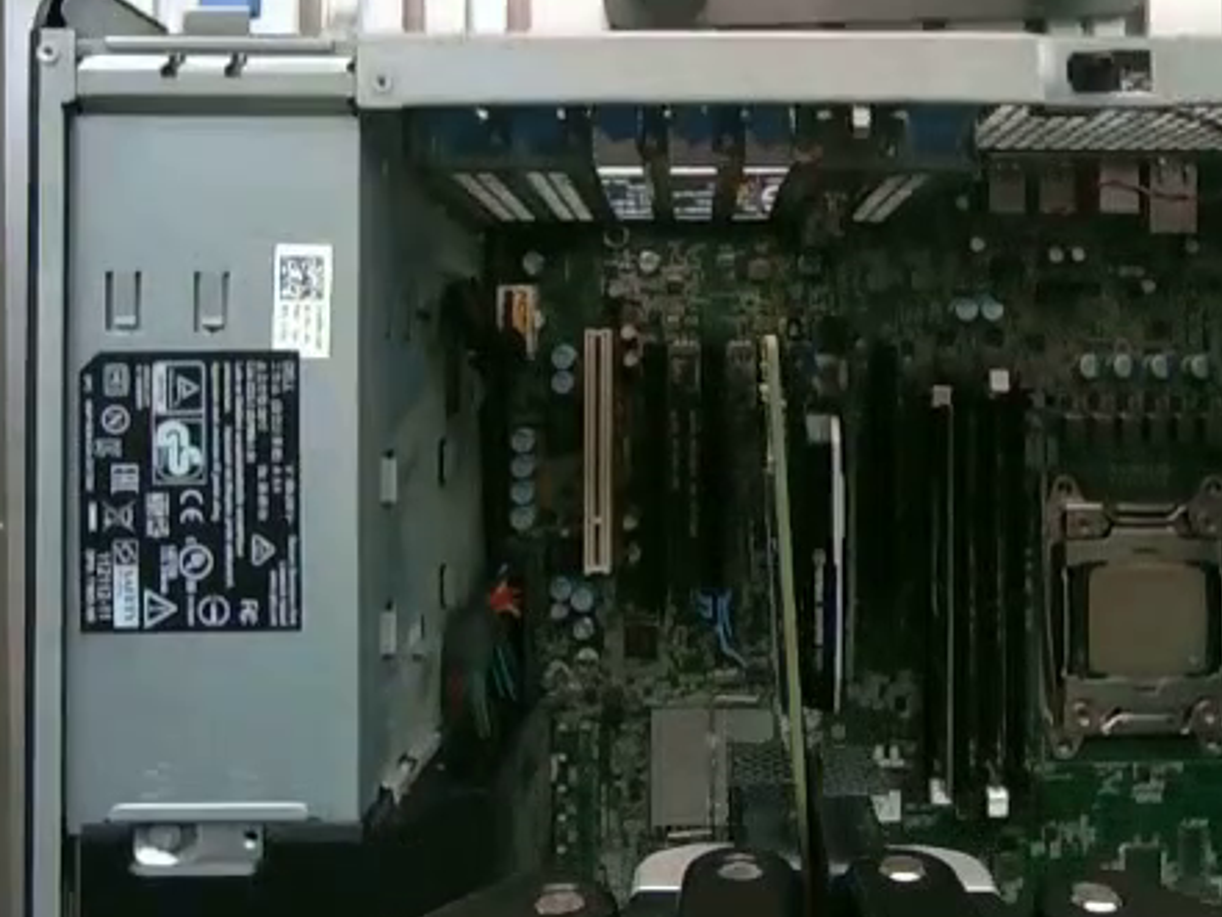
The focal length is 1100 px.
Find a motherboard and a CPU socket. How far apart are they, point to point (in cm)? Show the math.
Motherboard: at (1032, 569), depth ~ 40.0 cm
CPU socket: at (1143, 610), depth ~ 39.5 cm
Difference across the image ~ 4.2 cm
Depth difference = 40.0 - 39.5 = 0.5 cm
Distance = sqrt(difference across the image**2 + depth difference**2) = sqrt(4.2**2 + 0.5**2) = 4.2 cm
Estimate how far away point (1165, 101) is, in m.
0.25
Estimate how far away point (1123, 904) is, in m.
0.11
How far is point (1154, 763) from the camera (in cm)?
40.1
